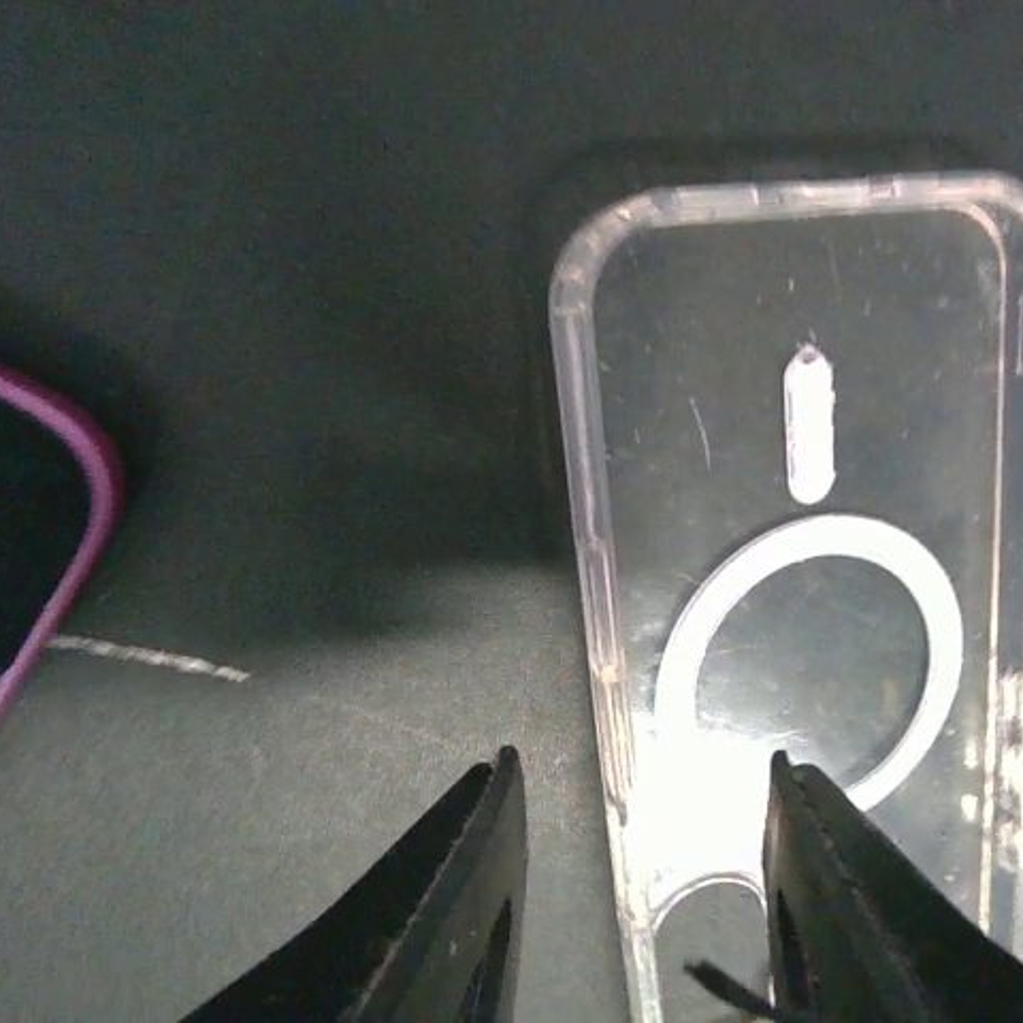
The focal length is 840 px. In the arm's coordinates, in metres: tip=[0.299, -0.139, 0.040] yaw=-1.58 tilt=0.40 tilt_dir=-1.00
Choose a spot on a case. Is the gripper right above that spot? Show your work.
Case: at (810, 491)
Going straight down, the gripper lands at: (574, 692)
Offset right in the picture ≈ 0.038 m
Offset up in the picture ≈ 0.028 m
Picture right, in the arm's axes = (cos(yaw), sin(yaw)) = (cos(-1.58), sin(-1.58)) = (-0.009, -1.000)
Picture up, in the arm's axes = (-sin(yaw), cos(yaw)) = (1.000, -0.009)
Move = offset right · picture right + offset up · picture up = 0.038 · (-0.009, -1.000) + 0.028 · (1.000, -0.009) = (0.028, -0.038) m
Goal = tip + move = (0.299, -0.139) + (0.028, -0.038) = (0.327, -0.177) m
Distance to move = √(0.028² + (-0.038)²) = 0.047 m
Lined up (within 0.02 m)? 0.047 ≥ 0.02, so no
